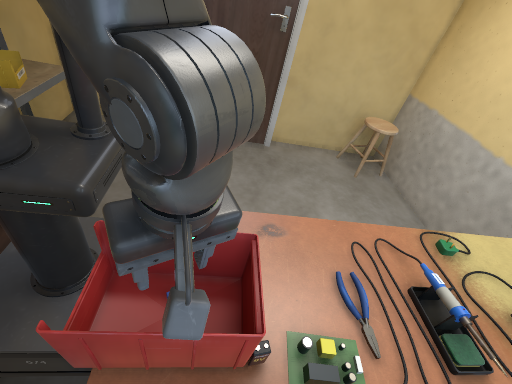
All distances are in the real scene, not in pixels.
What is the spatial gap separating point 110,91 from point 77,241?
82.9cm

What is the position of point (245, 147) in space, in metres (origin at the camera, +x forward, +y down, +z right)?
(2.324, -0.407, -0.096)

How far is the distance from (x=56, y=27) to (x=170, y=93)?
69mm

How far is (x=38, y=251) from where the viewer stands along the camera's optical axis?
68.8 cm

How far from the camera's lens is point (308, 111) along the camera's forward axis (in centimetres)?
234.2

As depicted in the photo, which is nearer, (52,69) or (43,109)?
(52,69)

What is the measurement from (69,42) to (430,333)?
24.56 inches

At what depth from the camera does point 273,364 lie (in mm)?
379

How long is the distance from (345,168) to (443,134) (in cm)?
77.6

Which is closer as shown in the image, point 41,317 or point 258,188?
point 41,317

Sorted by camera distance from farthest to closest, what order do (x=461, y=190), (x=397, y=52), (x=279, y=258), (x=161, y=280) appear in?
1. (x=397, y=52)
2. (x=461, y=190)
3. (x=279, y=258)
4. (x=161, y=280)

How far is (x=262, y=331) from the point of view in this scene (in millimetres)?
296

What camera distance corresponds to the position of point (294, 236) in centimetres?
58.2

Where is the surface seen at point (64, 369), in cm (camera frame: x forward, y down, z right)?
(82.0, 57.2, -61.7)

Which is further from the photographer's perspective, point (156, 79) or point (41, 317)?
point (41, 317)

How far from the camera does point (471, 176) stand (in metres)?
1.653

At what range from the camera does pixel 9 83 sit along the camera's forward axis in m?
1.183

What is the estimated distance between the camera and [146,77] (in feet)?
0.339

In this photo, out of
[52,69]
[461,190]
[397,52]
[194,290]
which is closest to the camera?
[194,290]

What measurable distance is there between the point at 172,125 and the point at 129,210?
125 millimetres

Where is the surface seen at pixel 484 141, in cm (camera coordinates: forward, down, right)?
(159.7, -31.7, 143.6)

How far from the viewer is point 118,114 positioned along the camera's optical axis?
12.0cm

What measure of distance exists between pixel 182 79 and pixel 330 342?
43.2cm
